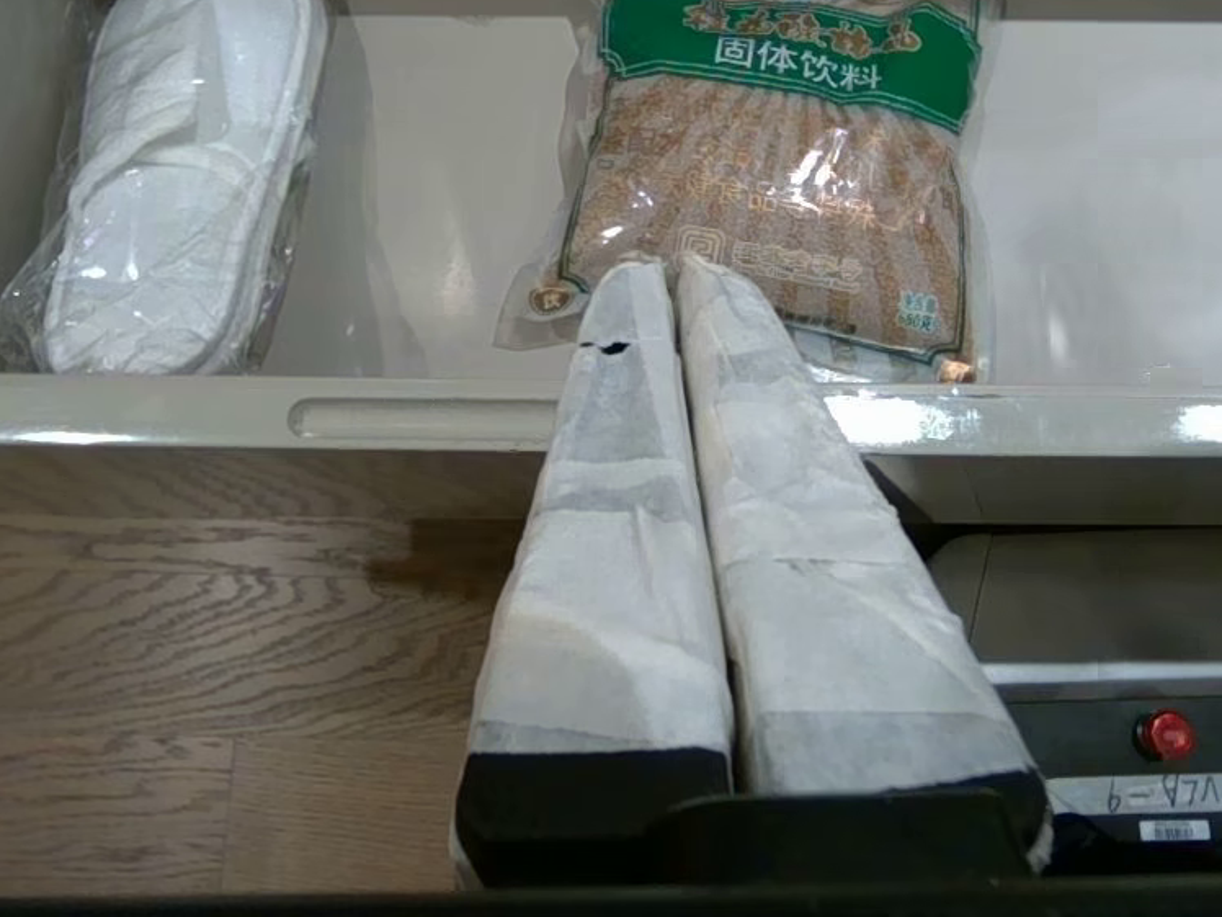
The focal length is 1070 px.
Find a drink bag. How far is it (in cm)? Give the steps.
Pixel: (780, 102)
Edge pixels: (592, 50), (966, 123)
Apparent size = √((966 - 592)² + (123 - 50)²) = 381 px
Real size ≈ 19.1 cm
Depth = focal length · real size / apparent size = 1070 · 19.1 / 381 = 53.6 cm
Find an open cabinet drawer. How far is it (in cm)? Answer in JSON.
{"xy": [20, 409], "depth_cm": 32.1}
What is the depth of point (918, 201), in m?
0.509
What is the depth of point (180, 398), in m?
0.320
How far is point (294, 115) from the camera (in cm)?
51.9
